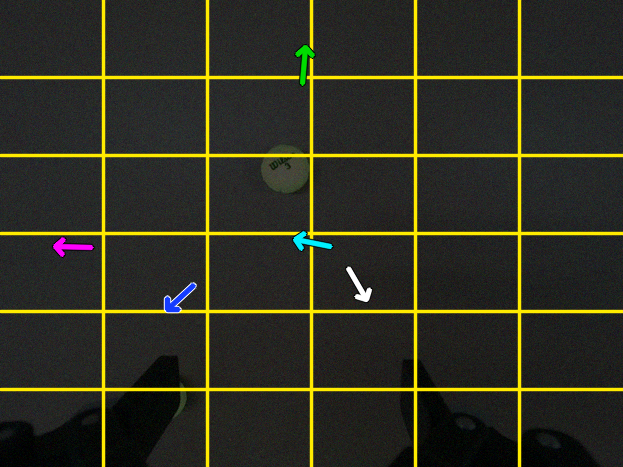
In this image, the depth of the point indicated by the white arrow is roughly 61 centimetres.
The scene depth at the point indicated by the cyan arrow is 60 centimetres.
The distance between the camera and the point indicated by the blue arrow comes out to 62 centimetres.
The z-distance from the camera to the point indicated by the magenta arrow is 61 centimetres.
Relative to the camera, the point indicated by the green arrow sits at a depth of 55 centimetres.
